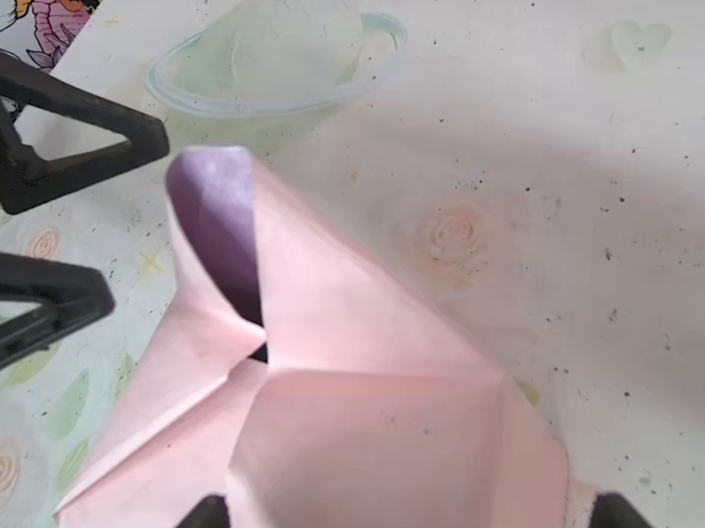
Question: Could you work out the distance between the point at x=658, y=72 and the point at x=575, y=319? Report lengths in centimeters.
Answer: 14.8 cm

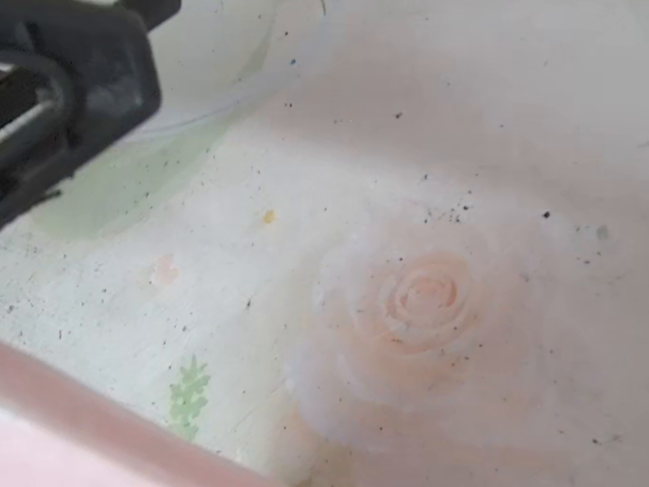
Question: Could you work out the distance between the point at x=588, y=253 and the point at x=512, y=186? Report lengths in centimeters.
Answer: 3.7 cm

